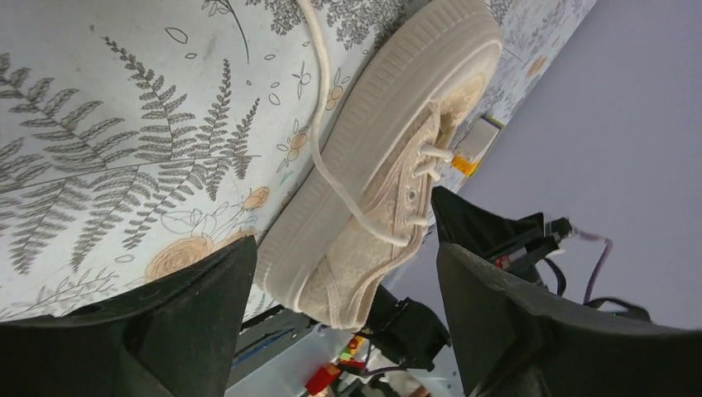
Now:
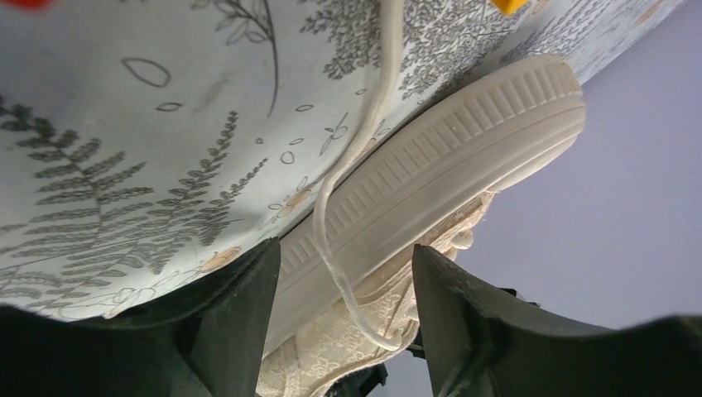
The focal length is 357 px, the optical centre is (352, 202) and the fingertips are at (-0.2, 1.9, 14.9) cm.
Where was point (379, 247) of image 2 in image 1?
[367, 165]
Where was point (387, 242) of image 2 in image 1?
[370, 160]
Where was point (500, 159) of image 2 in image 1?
[432, 74]
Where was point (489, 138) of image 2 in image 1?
[420, 61]
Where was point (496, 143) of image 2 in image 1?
[425, 63]
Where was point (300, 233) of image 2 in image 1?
[313, 179]
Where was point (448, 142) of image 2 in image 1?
[392, 73]
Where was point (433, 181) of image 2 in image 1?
[390, 103]
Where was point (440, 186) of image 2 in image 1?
[396, 106]
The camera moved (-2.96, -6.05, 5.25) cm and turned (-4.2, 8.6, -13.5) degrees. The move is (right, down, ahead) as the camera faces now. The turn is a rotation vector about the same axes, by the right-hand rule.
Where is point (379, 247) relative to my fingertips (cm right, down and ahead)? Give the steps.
Same point in image 1: (367, 165)
Lens distortion: small
With the camera's turn undone = (367, 165) rotated by (4.2, -8.6, 13.5) degrees = (325, 137)
Parallax in y = 137 - 247 = -110 px
Pixels from centre = 137 - 202 = -65 px
Depth = (focal length × move down - pixels from centre × move ahead) / parallax = (357 × (-6.05) - (-65) × 5.25) / (-110) = (-2159.85 - (-341.25)) / (-110) = -1818.6 / (-110) = 16.5 cm
Right of the camera = (x - centre x) × depth / focal length = (379 - 352) × 16.5 / 357 = 1.2 cm
Down from the camera = (y - centre y) × depth / focal length = (247 - 202) × 16.5 / 357 = 2.1 cm
From the fingertips = (right, down, depth) - fingertips = (1.2, 2.1, 16.5) - (-0.2, 1.9, 14.9) = (1.4, 0.2, 1.6) cm
Would closing now pinch that exact spot? maybe
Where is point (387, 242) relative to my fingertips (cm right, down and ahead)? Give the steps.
Same point in image 1: (370, 160)
Lens distortion: small
With the camera's turn undone = (370, 160) rotated by (4.2, -8.6, 13.5) degrees = (329, 132)
Parallax in y = 132 - 242 = -110 px
Pixels from centre = 132 - 202 = -70 px
Depth = (focal length × move down - pixels from centre × move ahead) / parallax = (357 × (-6.05) - (-70) × 5.25) / (-110) = (-2159.85 - (-367.5)) / (-110) = -1792.35 / (-110) = 16.3 cm
Right of the camera = (x - centre x) × depth / focal length = (387 - 352) × 16.3 / 357 = 1.6 cm
Down from the camera = (y - centre y) × depth / focal length = (242 - 202) × 16.3 / 357 = 1.8 cm
From the fingertips = (right, down, depth) - fingertips = (1.6, 1.8, 16.3) - (-0.2, 1.9, 14.9) = (1.8, -0.1, 1.4) cm
Would closing now pinch that exact spot? maybe
